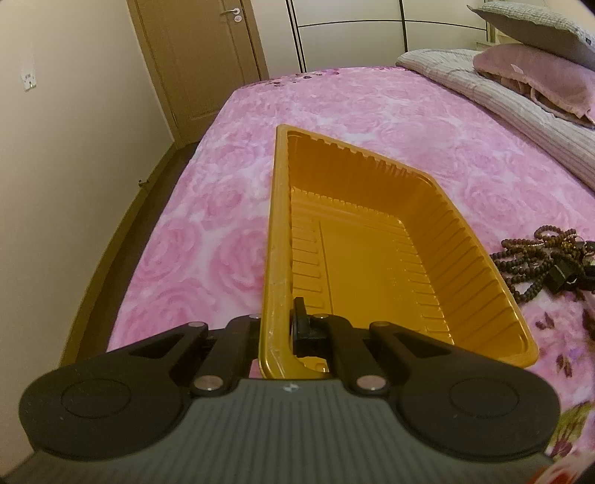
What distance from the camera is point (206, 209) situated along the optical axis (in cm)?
40.0

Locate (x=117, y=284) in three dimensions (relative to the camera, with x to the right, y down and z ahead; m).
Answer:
(-0.839, 0.231, 1.137)

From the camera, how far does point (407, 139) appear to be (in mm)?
513

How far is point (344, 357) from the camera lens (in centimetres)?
7.1

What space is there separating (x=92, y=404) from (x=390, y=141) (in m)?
0.58

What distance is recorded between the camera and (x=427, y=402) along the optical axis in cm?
4.8

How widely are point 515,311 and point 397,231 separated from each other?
171 millimetres

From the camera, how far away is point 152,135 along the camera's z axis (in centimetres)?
174.9

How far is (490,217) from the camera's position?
12.31 inches

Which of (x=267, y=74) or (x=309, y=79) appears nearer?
(x=309, y=79)

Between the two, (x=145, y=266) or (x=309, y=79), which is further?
(x=309, y=79)

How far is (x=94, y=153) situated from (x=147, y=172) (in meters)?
0.54

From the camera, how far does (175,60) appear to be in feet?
5.42

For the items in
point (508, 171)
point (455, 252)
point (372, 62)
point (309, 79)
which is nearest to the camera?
point (455, 252)

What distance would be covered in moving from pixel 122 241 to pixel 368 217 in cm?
146.0

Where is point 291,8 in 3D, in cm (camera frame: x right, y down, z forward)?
(0.5, -163.0, 148.2)

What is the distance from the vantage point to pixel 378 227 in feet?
0.98

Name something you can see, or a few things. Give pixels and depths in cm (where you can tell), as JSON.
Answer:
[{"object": "pink rose-patterned bedspread", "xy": [334, 100], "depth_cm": 74.6}, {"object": "pink pillow", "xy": [536, 77]}, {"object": "orange plastic tray", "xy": [376, 256], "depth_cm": 26.0}, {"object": "folded grey blanket", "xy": [501, 97], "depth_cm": 50.0}, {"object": "brown door", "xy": [200, 56], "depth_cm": 166.3}]
